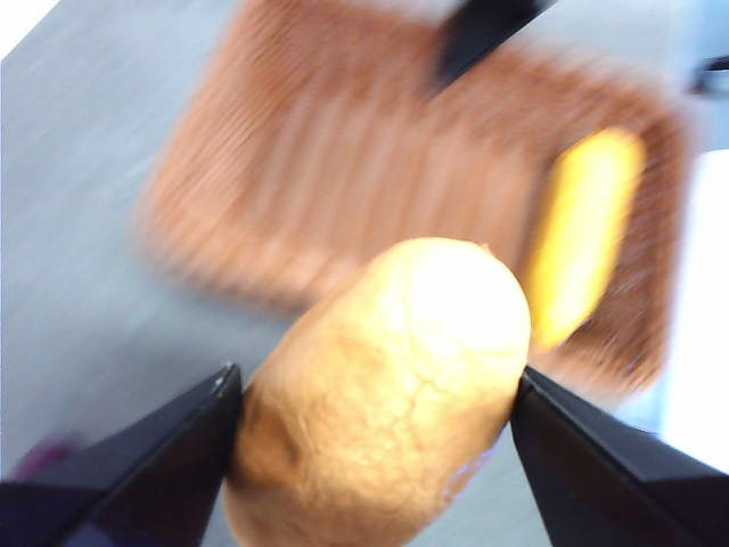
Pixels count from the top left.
Where along the depth axis is point column 498, row 430, counting from the camera? Round it. About 11 cm
What's the distance to point column 345, row 462 from the camera position? Round it. About 10 cm
What's the as-the-crow-flies distance from point column 402, row 286 to point column 498, row 430? Round it. About 4 cm
Say how far point column 262, row 421 is from point column 345, row 462. Round it. About 2 cm
distance from camera to point column 306, row 389? Round it. About 10 cm
Please tell me the depth of point column 262, row 421 as seen from the camera. Round it. About 11 cm
